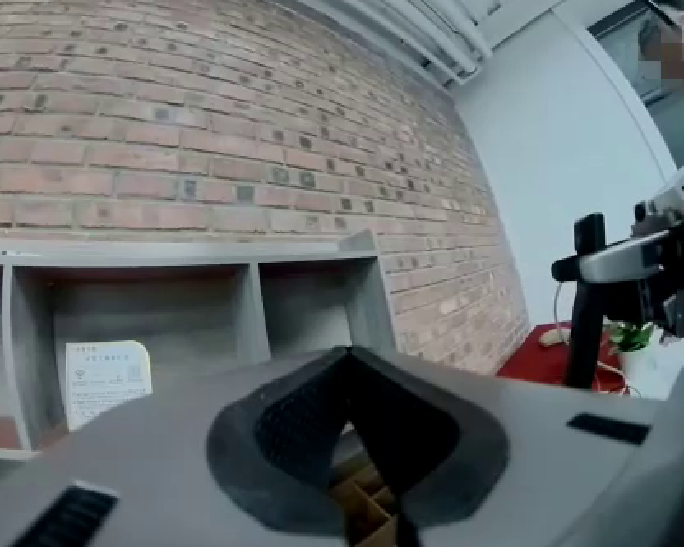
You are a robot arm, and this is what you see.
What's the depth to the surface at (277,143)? The camera is separated from the surface at (277,143) by 0.561 metres.
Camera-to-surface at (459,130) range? In camera coordinates, the surface at (459,130) has a depth of 1.462 metres.
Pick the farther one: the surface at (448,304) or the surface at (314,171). Between the surface at (448,304) and the surface at (314,171), the greater distance from the camera belongs to the surface at (448,304).
